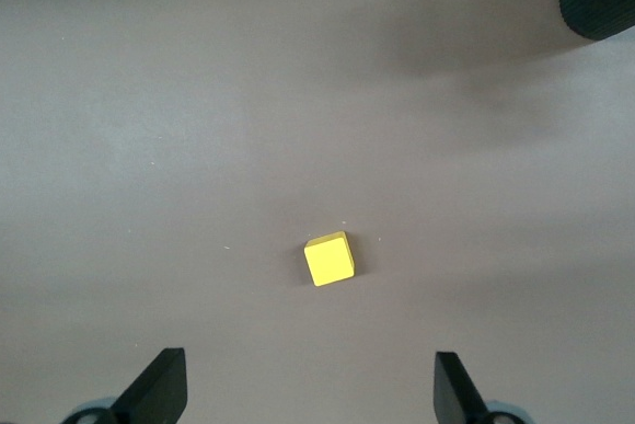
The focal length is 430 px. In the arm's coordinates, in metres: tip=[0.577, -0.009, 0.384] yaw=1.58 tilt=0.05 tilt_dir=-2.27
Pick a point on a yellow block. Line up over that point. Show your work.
Yellow block: at (328, 254)
Spot straight below the gripper: (341, 232)
Gap right in the picture ≈ -0.014 m
Gap up in the picture ≈ -0.024 m
Picture right, in the arm's axes = (cos(yaw), sin(yaw)) = (cos(1.58), sin(1.58)) = (-0.009, 1.000)
Picture up, in the arm's axes = (-sin(yaw), cos(yaw)) = (-1.000, -0.009)
Move = gap right × picture right + gap up × picture up = -0.014 × (-0.009, 1.000) + (-0.024) × (-1.000, -0.009) = (0.024, -0.014) m
Goal = tip + move = (0.577, -0.009) + (0.024, -0.014) = (0.601, -0.023) m
Distance to move = √(0.024² + (-0.014)²) = 0.028 m
Lined up before moving (within 0.02 m)? 0.028 ≥ 0.02, so no
